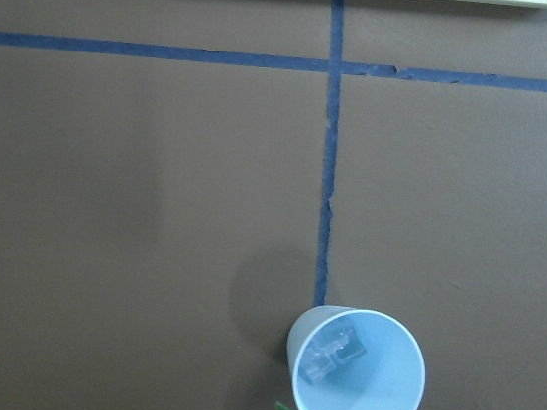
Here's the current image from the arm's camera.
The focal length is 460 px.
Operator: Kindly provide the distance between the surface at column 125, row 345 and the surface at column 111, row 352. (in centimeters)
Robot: 1.1 centimeters
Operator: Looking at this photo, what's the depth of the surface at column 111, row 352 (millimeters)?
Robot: 327 millimeters
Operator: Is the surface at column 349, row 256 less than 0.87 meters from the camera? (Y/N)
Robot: Y
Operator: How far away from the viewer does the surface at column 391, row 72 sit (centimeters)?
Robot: 36.5 centimeters
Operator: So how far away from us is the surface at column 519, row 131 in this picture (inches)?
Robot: 14.8 inches
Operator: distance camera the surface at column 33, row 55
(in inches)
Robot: 13.1 inches
